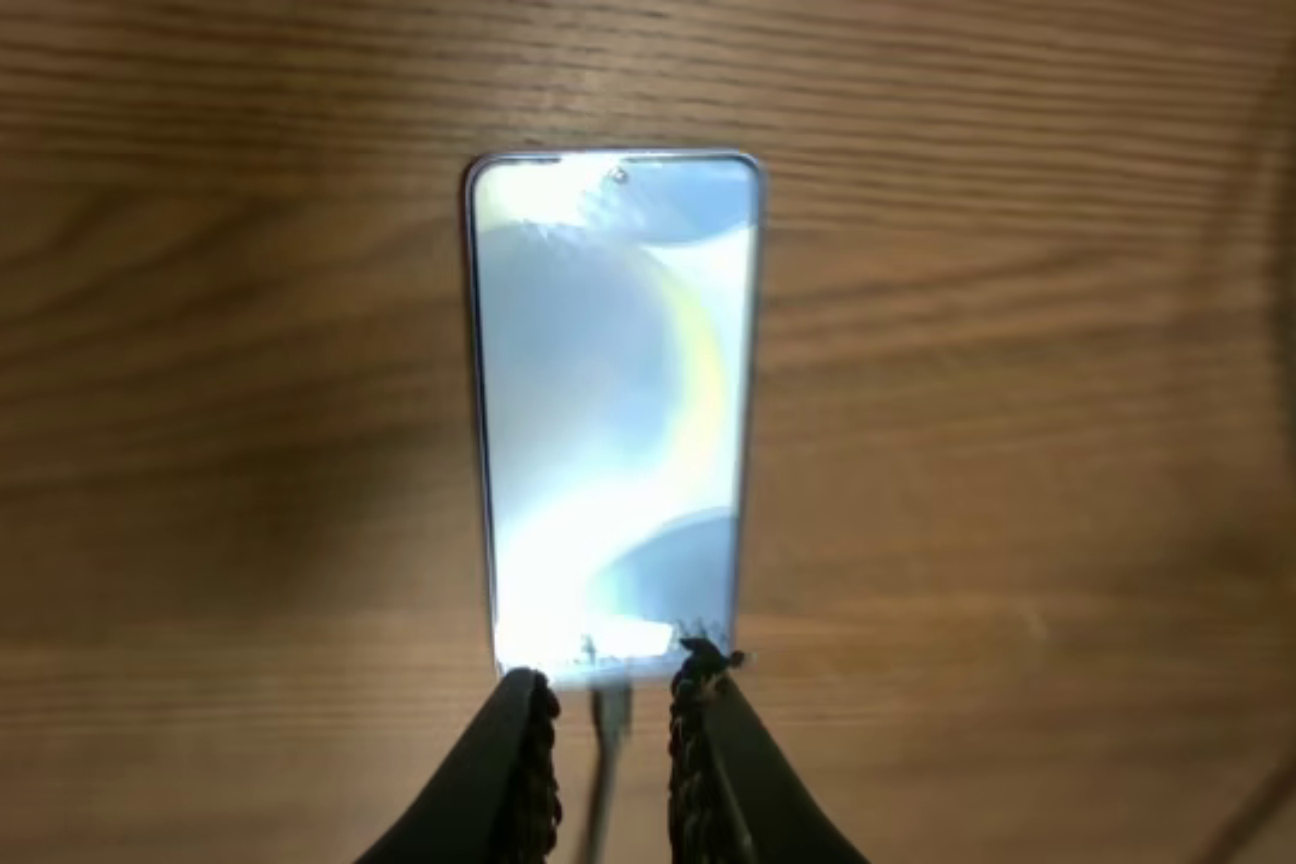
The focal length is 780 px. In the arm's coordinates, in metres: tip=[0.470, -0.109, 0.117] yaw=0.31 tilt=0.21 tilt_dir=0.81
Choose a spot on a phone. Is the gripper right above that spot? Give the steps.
Phone: at (615, 231)
Going straight down, the gripper lands at: (499, 404)
Error right in the picture ≈ 0.030 m
Error up in the picture ≈ 0.044 m
Picture right, in the arm's axes = (cos(yaw), sin(yaw)) = (cos(0.31), sin(0.31)) = (0.952, 0.305)
Picture up, in the arm's axes = (-sin(yaw), cos(yaw)) = (-0.305, 0.952)
Move = error right · picture right + error up · picture up = 0.030 · (0.952, 0.305) + 0.044 · (-0.305, 0.952) = (0.015, 0.051) m
New position = tip + move = (0.470, -0.109) + (0.015, 0.051) = (0.485, -0.058) m
Distance to move = √(0.015² + 0.051²) = 0.053 m
Lined up (within 0.02 m)? 0.053 ≥ 0.02, so no
